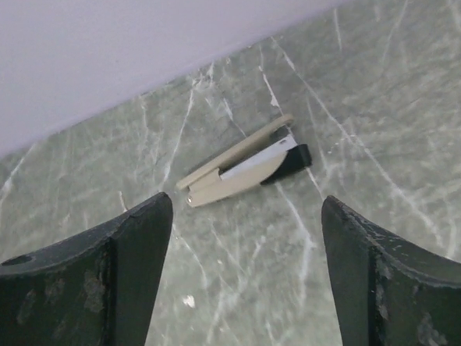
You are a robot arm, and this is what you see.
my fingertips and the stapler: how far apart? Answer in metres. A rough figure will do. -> 0.23 m
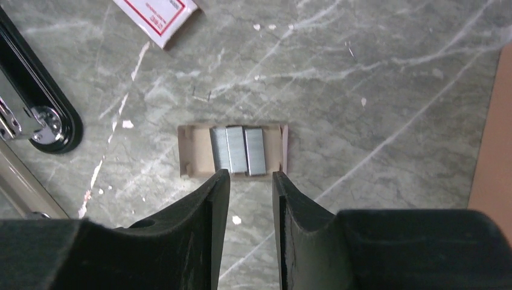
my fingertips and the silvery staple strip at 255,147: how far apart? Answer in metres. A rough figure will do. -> 0.05 m
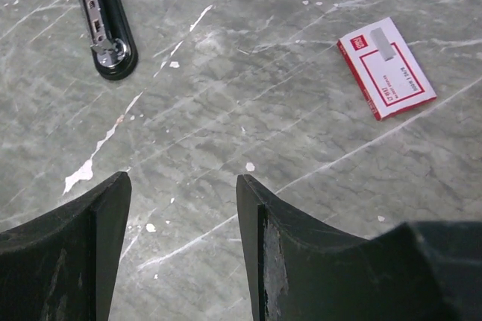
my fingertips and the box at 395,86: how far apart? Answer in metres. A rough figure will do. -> 0.18 m
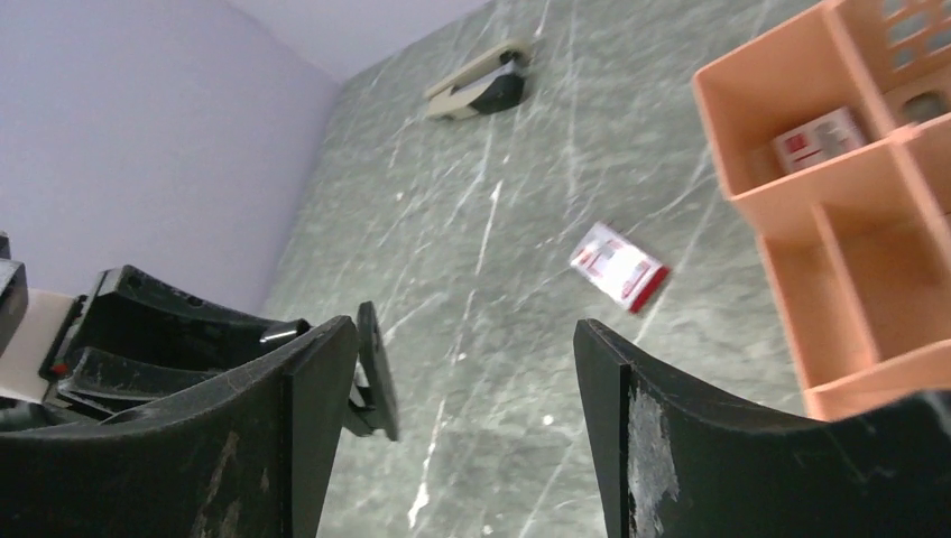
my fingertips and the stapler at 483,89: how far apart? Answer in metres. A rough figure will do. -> 0.42 m
